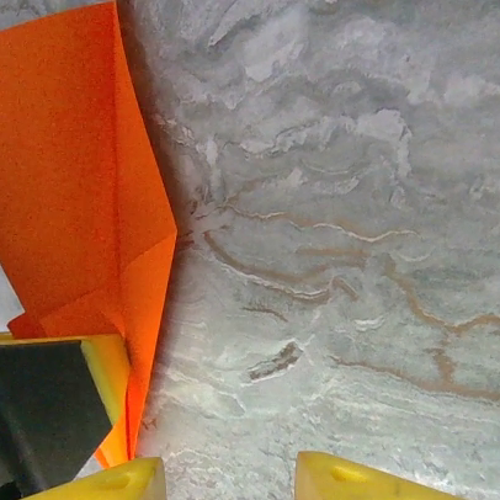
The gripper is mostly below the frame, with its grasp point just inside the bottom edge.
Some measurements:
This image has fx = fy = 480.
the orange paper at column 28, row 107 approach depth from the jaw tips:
12 centimeters
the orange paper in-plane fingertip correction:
Left by 7 centimeters, up by 6 centimeters
